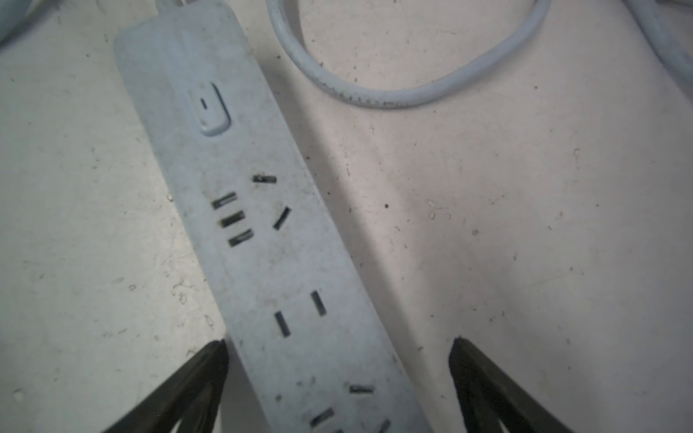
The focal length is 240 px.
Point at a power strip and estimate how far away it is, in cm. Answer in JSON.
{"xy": [306, 331], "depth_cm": 7.5}
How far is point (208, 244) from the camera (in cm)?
7.6
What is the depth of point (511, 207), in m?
0.121
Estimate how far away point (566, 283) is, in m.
0.119
